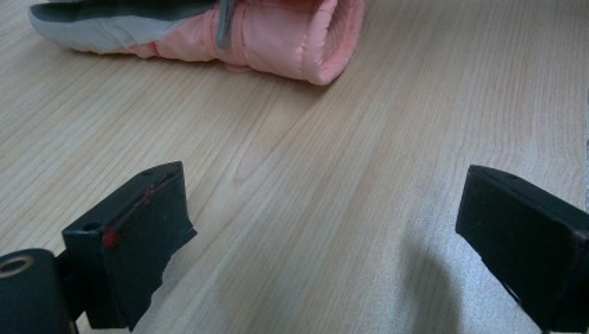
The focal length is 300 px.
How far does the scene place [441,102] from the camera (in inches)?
5.60

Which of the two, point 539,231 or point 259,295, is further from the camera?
point 259,295

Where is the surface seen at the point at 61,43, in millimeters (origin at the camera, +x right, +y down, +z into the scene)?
(-144, -76, 186)

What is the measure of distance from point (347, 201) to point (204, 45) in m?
0.11

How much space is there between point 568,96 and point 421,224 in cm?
10.0

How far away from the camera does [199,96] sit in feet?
0.52

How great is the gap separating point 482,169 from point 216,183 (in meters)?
0.10

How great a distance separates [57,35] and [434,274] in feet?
0.77

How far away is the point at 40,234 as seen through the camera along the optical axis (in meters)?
0.12

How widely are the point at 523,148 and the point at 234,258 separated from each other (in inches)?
4.96

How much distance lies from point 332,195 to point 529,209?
0.07m

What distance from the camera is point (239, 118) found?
147mm

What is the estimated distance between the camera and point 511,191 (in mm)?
71

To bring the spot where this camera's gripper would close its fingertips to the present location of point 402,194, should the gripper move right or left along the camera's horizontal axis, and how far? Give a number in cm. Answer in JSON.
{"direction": "right", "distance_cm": 3.2}

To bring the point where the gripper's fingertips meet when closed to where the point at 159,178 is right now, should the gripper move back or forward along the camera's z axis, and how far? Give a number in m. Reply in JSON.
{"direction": "back", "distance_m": 0.032}

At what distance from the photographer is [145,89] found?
0.17 meters

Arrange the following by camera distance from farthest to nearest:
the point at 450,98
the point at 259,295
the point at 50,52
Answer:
the point at 50,52 > the point at 450,98 > the point at 259,295

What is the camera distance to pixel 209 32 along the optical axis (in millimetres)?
152

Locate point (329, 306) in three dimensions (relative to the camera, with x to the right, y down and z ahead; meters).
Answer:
(0.012, 0.046, 0.099)

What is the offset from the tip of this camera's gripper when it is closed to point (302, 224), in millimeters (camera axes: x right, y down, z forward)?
(-7, 15, 2)

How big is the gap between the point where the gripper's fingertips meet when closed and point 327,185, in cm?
1.1

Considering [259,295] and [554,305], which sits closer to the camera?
[554,305]

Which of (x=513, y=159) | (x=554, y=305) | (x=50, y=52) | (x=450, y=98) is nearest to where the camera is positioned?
(x=554, y=305)

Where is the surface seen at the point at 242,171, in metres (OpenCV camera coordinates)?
(-0.022, 0.002, 0.130)

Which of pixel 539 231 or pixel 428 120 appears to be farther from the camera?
pixel 428 120

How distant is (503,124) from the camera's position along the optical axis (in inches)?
5.21

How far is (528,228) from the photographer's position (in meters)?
0.07
